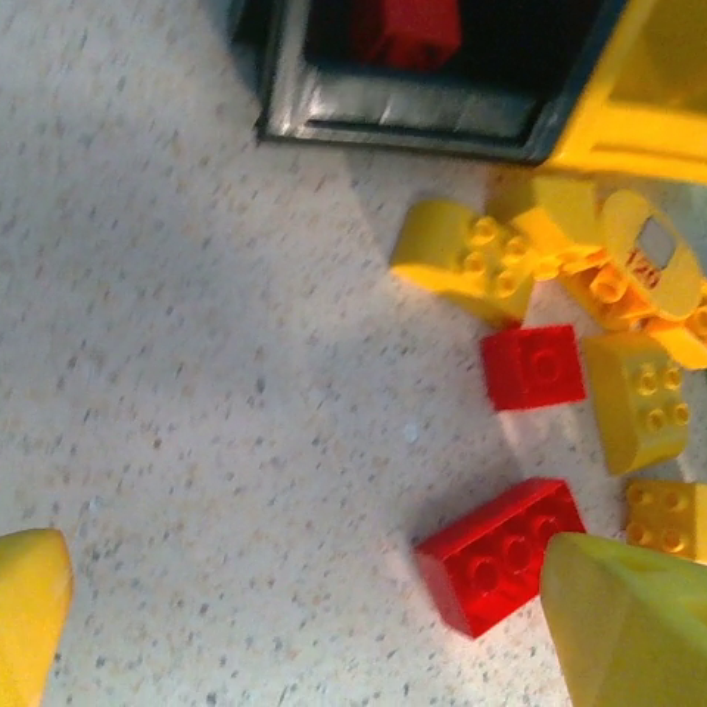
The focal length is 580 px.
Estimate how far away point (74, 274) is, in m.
0.192
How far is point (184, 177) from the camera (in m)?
0.210
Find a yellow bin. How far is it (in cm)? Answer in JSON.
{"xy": [690, 81], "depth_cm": 28.3}
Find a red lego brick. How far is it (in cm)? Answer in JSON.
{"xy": [480, 566], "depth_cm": 20.6}
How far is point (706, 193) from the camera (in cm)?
30.7
